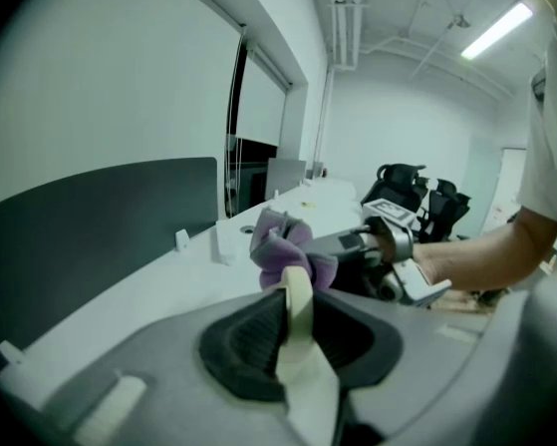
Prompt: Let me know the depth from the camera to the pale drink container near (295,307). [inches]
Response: 3.8 inches.

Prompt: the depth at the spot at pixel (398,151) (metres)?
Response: Somewhere near 1.969 metres.

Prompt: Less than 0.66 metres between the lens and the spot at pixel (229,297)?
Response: Yes

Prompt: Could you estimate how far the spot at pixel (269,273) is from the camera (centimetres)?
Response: About 15.0 centimetres.

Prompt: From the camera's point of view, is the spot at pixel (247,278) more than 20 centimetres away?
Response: Yes

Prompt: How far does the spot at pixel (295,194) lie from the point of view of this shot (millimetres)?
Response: Estimated at 1128 millimetres.

